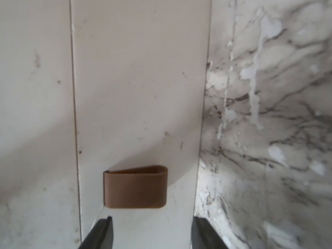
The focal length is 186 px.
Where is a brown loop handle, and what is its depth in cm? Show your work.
Position in the image: (136, 187)
Opposite edges: (103, 187), (167, 186)
Apparent size = sqrt((167 - 103)^2 + (187 - 186)^2) = 64 px
Real size ≈ 3.6 cm
Depth = focal length * real size / apparent size = 186 * 3.6 / 64 = 10.5 cm
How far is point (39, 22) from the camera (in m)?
0.078
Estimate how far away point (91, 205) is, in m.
0.103
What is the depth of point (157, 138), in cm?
11.0
